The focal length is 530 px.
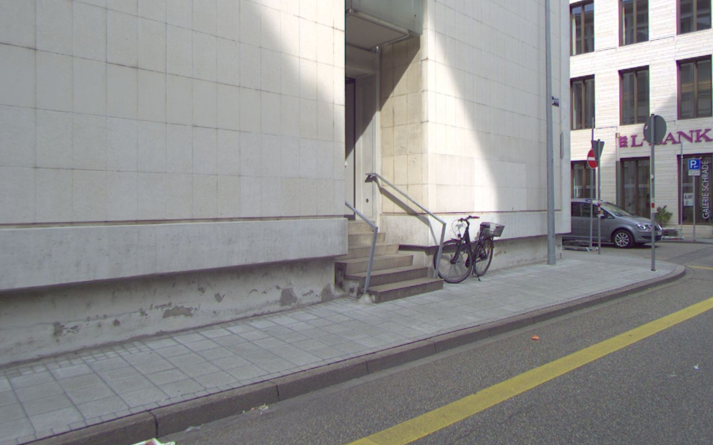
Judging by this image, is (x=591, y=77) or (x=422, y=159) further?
(x=591, y=77)

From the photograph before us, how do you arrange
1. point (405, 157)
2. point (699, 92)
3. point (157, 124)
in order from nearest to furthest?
point (157, 124)
point (405, 157)
point (699, 92)

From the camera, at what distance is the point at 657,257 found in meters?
14.0

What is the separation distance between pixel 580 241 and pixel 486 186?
26.5 ft

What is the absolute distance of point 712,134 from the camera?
22.6 metres

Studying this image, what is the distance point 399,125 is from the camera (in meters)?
9.17

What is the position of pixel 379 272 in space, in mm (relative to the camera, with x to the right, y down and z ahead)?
(334, 692, 7680)

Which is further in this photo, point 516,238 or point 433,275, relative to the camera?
point 516,238

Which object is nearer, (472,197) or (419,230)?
(419,230)

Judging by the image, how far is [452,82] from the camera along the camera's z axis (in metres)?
9.22

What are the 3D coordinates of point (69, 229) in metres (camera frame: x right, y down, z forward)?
(-2.63, 0.06, 4.76)

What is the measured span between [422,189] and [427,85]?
168cm

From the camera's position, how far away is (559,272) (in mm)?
10300

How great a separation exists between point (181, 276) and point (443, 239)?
466 centimetres

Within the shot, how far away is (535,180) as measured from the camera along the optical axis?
11620 mm

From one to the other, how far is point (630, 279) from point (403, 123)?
4976 mm

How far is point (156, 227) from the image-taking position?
17.6 ft

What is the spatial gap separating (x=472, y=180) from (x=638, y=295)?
3.23m

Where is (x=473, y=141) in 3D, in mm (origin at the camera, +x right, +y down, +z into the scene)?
(2153, -1442, 9726)

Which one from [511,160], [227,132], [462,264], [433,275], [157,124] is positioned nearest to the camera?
[157,124]

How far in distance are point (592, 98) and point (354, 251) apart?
84.2 feet

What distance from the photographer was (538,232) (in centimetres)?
1167

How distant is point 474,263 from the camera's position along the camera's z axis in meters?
9.95
